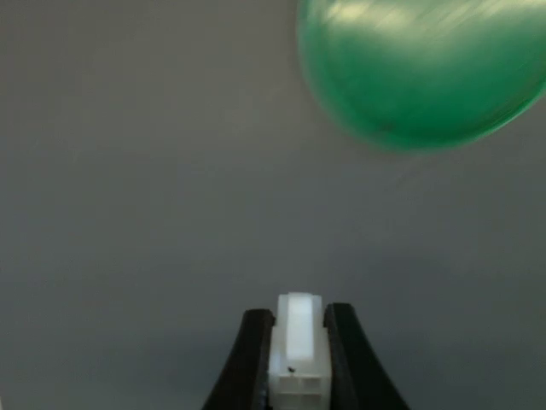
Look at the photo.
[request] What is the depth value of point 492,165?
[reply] 7.4 in
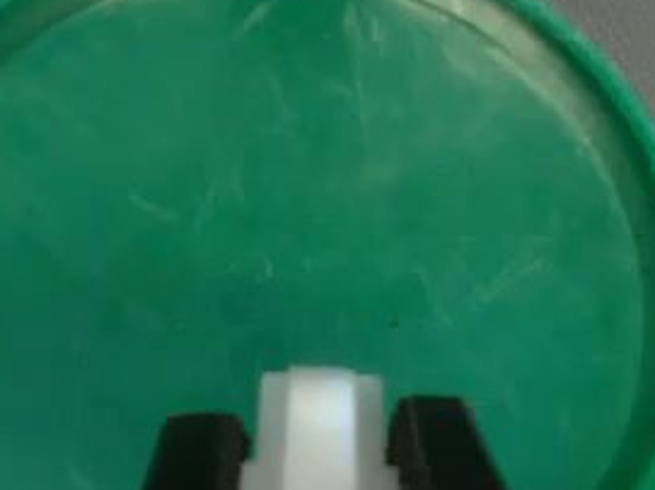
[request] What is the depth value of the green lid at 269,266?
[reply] 6.0 in
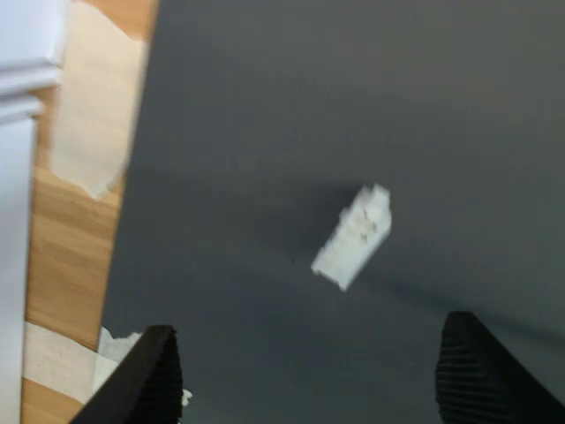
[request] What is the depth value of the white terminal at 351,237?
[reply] 6.8 in
